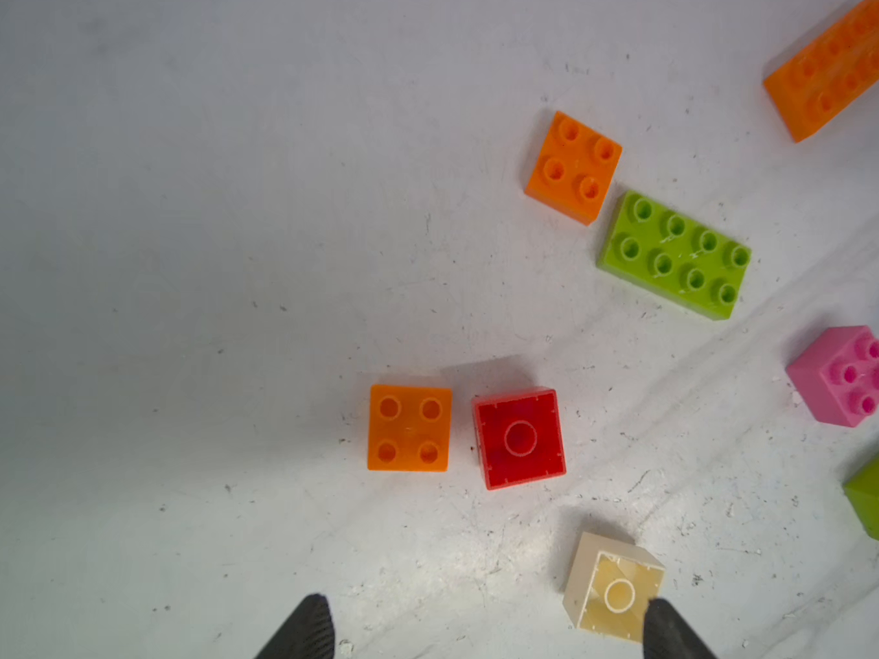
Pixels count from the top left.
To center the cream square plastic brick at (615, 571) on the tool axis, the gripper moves 0.049 meters to the right and 0.058 meters down.
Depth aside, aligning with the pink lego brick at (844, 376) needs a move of 0.152 meters to the right and 0.001 meters up.
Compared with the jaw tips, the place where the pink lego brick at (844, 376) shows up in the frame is higher.
